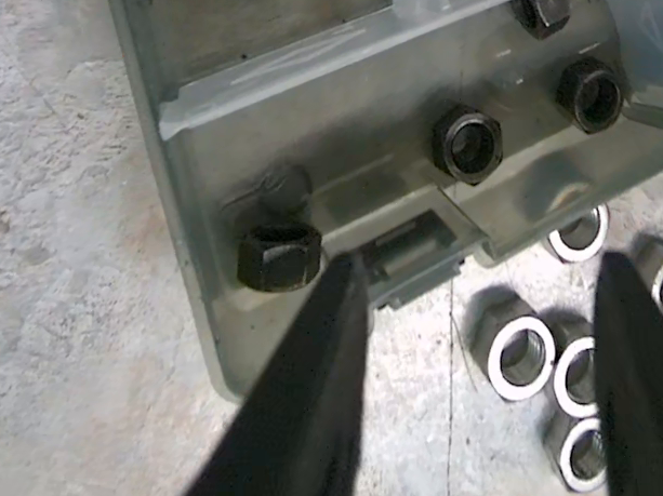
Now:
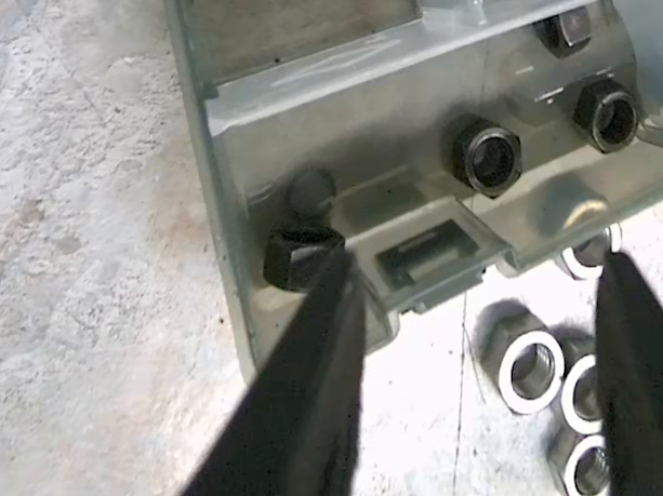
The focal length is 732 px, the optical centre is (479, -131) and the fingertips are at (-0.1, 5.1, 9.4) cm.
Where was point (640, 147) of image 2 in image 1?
[626, 125]
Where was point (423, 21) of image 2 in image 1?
[393, 8]
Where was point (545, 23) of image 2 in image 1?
[519, 3]
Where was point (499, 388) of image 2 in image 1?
[489, 375]
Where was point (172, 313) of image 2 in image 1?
[147, 319]
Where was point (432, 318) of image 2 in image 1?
[413, 310]
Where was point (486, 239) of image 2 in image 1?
[464, 229]
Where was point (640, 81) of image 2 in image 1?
[624, 58]
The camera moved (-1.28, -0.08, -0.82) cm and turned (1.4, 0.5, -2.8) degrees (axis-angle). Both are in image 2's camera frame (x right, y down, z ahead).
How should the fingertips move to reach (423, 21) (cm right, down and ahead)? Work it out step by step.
In image 1: (393, 8)
Lens distortion: small
Without the rotation = (393, 8) rotated by (-1.4, -0.5, 2.8) degrees = (379, 22)
Parallax in x = 379 - 423 = -44 px
Pixels from centre = 379 - 479 = -100 px
Depth = (focal length * move right - pixels from centre * move ahead) / parallax = (732 * (-1.28) - (-100) * (-0.82)) / (-44) = (-936.96 - 82) / (-44) = -1018.96 / (-44) = 23.2 cm
Right of the camera ≈ -1.8 cm
Down from the camera ≈ 4.5 cm
Offset = (right, down, depth) - fingertips = (-1.8, 4.5, 23.2) - (-0.1, 5.1, 9.4) = (-1.7, -0.6, 13.8) cm
Between the fingers? no
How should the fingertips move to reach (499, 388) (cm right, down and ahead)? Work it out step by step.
In image 1: (489, 375)
Lens distortion: small
Without the rotation = (489, 375) rotated by (-1.4, -0.5, 2.8) degrees = (457, 402)
Parallax in x = 457 - 499 = -42 px
Pixels from centre = 457 - 479 = -22 px
Depth = (focal length * move right - pixels from centre * move ahead) / parallax = (732 * (-1.28) - (-22) * (-0.82)) / (-42) = (-936.96 - 18.04) / (-42) = -955 / (-42) = 22.7 cm
Right of the camera ≈ 0.6 cm
Down from the camera ≈ 15.1 cm
Offset = (right, down, depth) - fingertips = (0.6, 15.1, 22.7) - (-0.1, 5.1, 9.4) = (0.7, 10.0, 13.3) cm
Between the fingers? no
